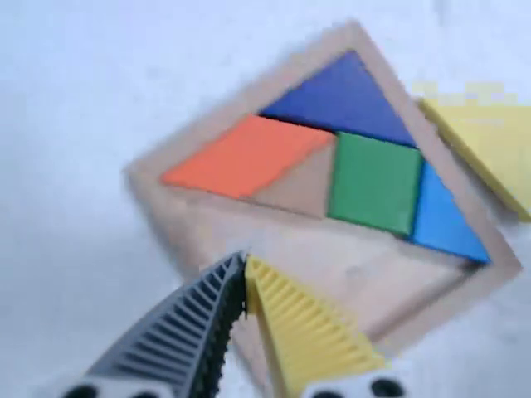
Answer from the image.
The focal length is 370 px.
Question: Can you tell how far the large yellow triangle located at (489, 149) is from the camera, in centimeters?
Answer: approximately 15.9 centimeters

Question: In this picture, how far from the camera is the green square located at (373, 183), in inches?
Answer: approximately 6.1 inches

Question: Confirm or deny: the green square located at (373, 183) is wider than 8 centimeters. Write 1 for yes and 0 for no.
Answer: 0

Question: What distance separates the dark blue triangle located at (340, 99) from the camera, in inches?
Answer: approximately 6.1 inches

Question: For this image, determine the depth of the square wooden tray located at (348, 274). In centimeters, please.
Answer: approximately 16.1 centimeters

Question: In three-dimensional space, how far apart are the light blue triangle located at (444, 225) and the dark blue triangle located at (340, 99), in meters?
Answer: approximately 0.067 meters

